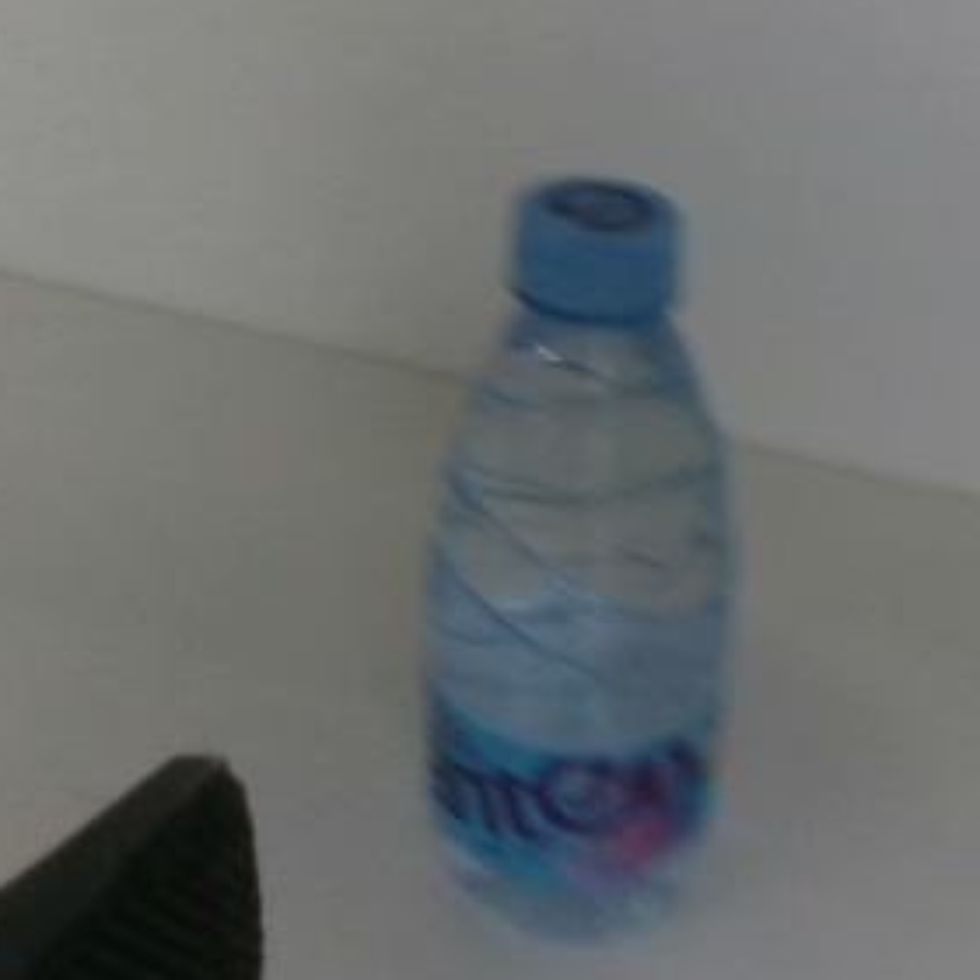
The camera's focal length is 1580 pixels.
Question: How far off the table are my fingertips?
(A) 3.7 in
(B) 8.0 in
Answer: B

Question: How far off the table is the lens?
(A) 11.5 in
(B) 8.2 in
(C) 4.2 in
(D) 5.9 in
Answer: A

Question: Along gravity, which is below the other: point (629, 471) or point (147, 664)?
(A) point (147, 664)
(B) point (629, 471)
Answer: A

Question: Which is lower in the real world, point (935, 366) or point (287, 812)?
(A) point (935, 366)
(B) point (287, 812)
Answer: B

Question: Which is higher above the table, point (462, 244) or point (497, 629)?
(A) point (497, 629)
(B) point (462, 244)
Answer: A

